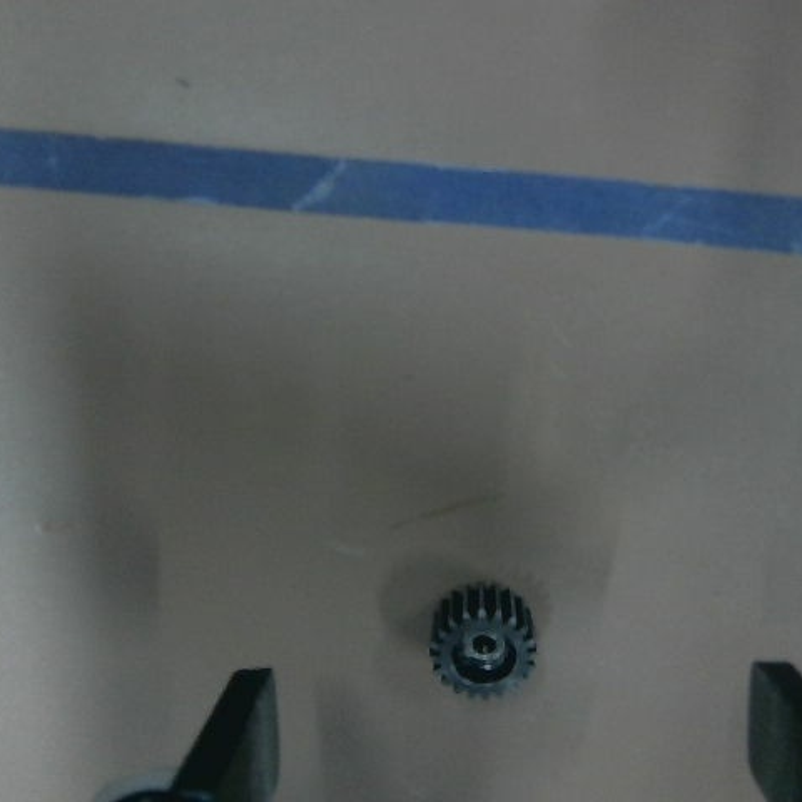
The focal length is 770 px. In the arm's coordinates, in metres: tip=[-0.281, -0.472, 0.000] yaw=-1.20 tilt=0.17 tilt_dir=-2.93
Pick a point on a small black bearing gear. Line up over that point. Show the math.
Small black bearing gear: pixel (482, 650)
Going straight down, the gripper lands at: (507, 681)
Gap right in the picture ≈ -0.005 m
Gap up in the picture ≈ 0.005 m
Picture right, in the arm's axes = (cos(yaw), sin(yaw)) = (cos(-1.20), sin(-1.20)) = (0.362, -0.932)
Picture up, in the arm's axes = (-sin(yaw), cos(yaw)) = (0.932, 0.362)
Move = gap right × picture right + gap up × picture up = -0.005 × (0.362, -0.932) + 0.005 × (0.932, 0.362) = (0.003, 0.006) m
New position = tip + move = (-0.281, -0.472) + (0.003, 0.006) = (-0.278, -0.466) m
Distance to move = √(0.003² + 0.006²) = 0.007 m
Lined up before moving (within 0.02 m)? 0.007 < 0.02, so yes
